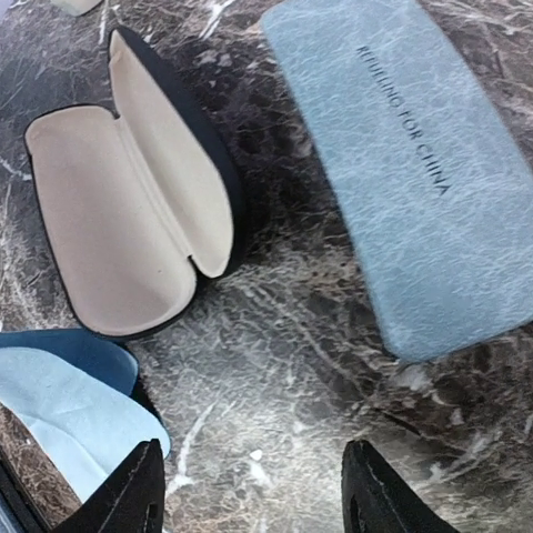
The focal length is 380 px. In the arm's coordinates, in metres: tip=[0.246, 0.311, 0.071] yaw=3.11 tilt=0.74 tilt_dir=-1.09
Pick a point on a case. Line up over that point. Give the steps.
Case: pixel (140, 193)
Where the gripper would land: (313, 416)
Gap right in the picture ~ -0.087 m
Gap up in the picture ~ 0.107 m
Picture right, in the arm's axes = (cos(yaw), sin(yaw)) = (cos(3.11), sin(3.11)) = (-1.000, 0.032)
Picture up, in the arm's axes = (-sin(yaw), cos(yaw)) = (-0.032, -1.000)
Move = gap right * picture right + gap up * picture up = -0.087 * (-1.000, 0.032) + 0.107 * (-0.032, -1.000) = (0.084, -0.110) m
New position = tip + move = (0.246, 0.311) + (0.084, -0.110) = (0.330, 0.201) m
Length of the move = sqrt(0.084**2 + (-0.110)**2) = 0.138 m
Lined up to begin with (within 0.02 m)? 0.138 >= 0.02, so no
